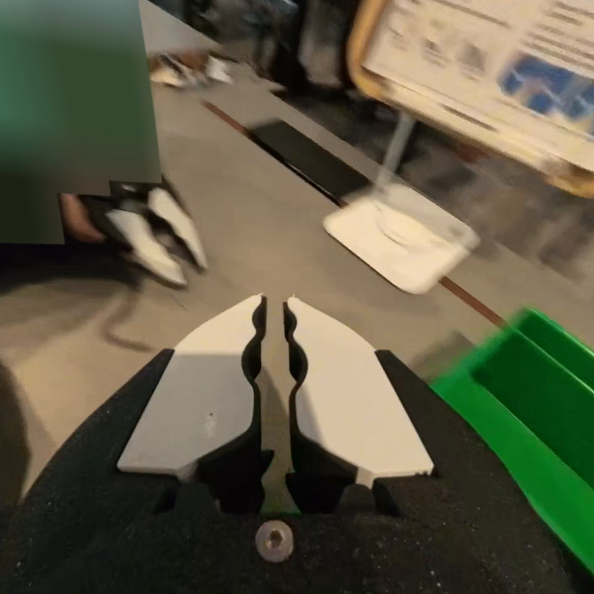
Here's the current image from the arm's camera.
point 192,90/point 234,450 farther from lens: point 192,90
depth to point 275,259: 0.426 metres
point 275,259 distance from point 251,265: 0.035 metres
